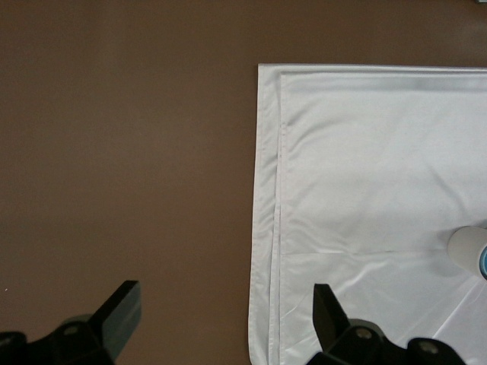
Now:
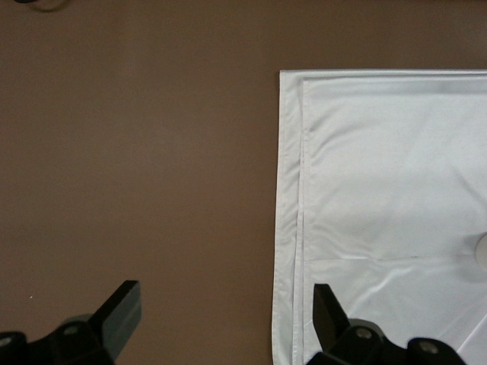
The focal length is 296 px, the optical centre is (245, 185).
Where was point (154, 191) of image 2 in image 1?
[131, 183]
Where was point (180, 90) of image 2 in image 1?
[158, 82]
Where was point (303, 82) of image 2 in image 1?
[281, 76]
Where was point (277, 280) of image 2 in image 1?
[254, 274]
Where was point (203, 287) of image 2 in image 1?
[180, 279]
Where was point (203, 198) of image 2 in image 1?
[181, 191]
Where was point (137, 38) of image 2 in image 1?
[114, 28]
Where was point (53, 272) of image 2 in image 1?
[29, 264]
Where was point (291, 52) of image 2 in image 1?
[270, 45]
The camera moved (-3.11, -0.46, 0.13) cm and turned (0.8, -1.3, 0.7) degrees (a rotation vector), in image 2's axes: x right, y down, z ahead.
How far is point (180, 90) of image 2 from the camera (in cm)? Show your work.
Match in image 1: (158, 82)
Lens distortion: small
With the camera's turn undone = (158, 82) rotated by (-0.8, 1.3, -0.7) degrees = (164, 88)
Disparity in x = 164 - 180 = -16 px
Pixels from centre = 164 - 245 = -81 px
Depth = (focal length * move right - pixels from centre * move ahead) / disparity = (296 * (-3.11) - (-81) * 0.13) / (-16) = (-920.56 - (-10.53)) / (-16) = -910.03 / (-16) = 56.9 cm
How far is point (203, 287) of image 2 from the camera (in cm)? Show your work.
Match in image 1: (180, 279)
Lens distortion: small
With the camera's turn undone = (180, 279) rotated by (-0.8, 1.3, -0.7) degrees = (188, 284)
Disparity in x = 188 - 203 = -15 px
Pixels from centre = 188 - 245 = -57 px
Depth = (focal length * move right - pixels from centre * move ahead) / disparity = (296 * (-3.11) - (-57) * 0.13) / (-15) = (-920.56 - (-7.41)) / (-15) = -913.15 / (-15) = 60.9 cm
